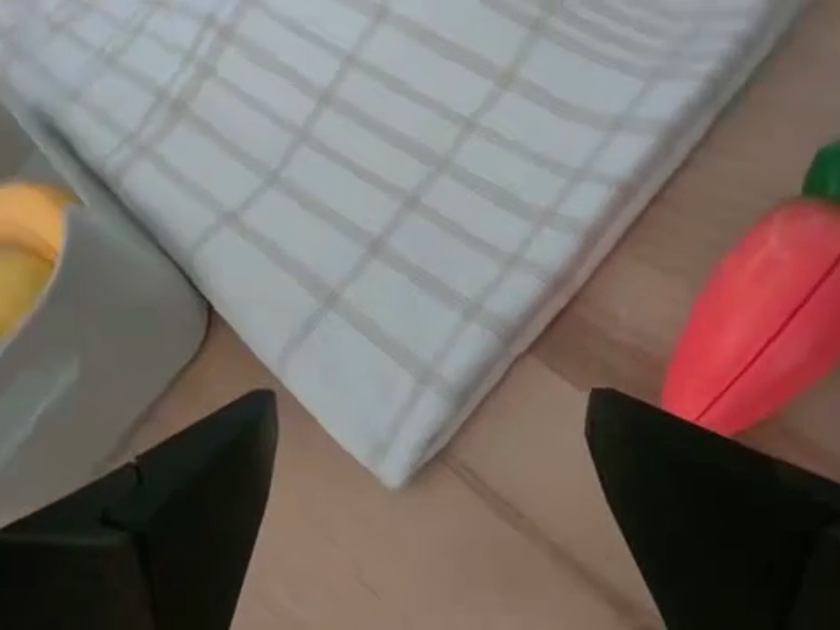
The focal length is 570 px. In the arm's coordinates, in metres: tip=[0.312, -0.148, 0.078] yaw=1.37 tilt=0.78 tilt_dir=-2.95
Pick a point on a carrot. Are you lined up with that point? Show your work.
Carrot: at (807, 282)
Going straight down, the gripper lands at: (511, 465)
Offset right in the picture: about 0.080 m
Offset up in the picture: about 0.036 m
Picture right, in the arm's axes = (cos(yaw), sin(yaw)) = (cos(1.37), sin(1.37)) = (0.199, 0.980)
Picture up, in the arm's axes = (-sin(yaw), cos(yaw)) = (-0.980, 0.199)
Move = offset right * picture right + offset up * picture up = 0.080 * (0.199, 0.980) + 0.036 * (-0.980, 0.199) = (-0.019, 0.086) m
New position = tip + move = (0.312, -0.148) + (-0.019, 0.086) = (0.293, -0.062) m
Length of the move = sqrt((-0.019)^2 + 0.086^2) = 0.088 m
Lined up (within 0.02 m)? 0.088 >= 0.02, so no
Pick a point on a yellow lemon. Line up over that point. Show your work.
Yellow lemon: at (2, 282)
Going straight down, the gripper lands at: (511, 465)
Offset right in the picture: about -0.202 m
Offset up in the picture: about 0.079 m
Picture right, in the arm's axes = (cos(yaw), sin(yaw)) = (cos(1.37), sin(1.37)) = (0.199, 0.980)
Picture up, in the arm's axes = (-sin(yaw), cos(yaw)) = (-0.980, 0.199)
Move = offset right * picture right + offset up * picture up = -0.202 * (0.199, 0.980) + 0.079 * (-0.980, 0.199) = (-0.118, -0.182) m
New position = tip + move = (0.312, -0.148) + (-0.118, -0.182) = (0.194, -0.330) m
Length of the move = sqrt((-0.118)^2 + (-0.182)^2) = 0.217 m
Already lined up (within 0.02 m)? 0.217 >= 0.02, so no
